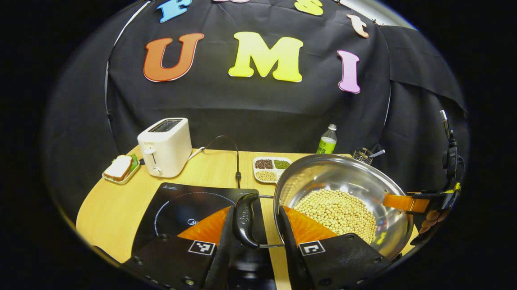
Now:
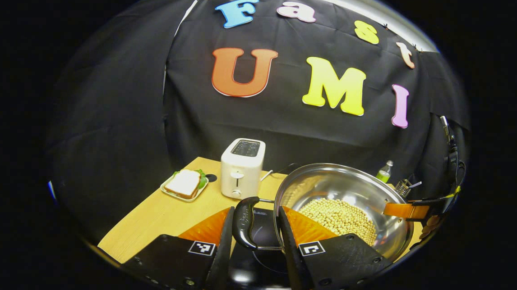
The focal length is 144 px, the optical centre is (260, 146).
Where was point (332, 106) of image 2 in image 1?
[262, 74]
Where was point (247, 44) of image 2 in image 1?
[177, 33]
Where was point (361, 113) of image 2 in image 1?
[298, 79]
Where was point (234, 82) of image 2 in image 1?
[162, 68]
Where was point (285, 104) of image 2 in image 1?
[212, 80]
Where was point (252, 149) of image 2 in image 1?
[172, 126]
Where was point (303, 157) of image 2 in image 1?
[237, 132]
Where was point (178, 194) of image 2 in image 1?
[113, 178]
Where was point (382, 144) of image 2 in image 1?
[332, 112]
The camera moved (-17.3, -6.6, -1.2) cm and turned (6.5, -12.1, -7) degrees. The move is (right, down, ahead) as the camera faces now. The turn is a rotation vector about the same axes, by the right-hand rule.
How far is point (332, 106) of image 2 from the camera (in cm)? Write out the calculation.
Match in image 1: (262, 74)
Lens distortion: too large to triangulate
Estimated depth ≈ 61.6 cm
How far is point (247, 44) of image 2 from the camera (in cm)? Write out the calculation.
Match in image 1: (177, 33)
Lens distortion: too large to triangulate
Estimated depth ≈ 53.4 cm
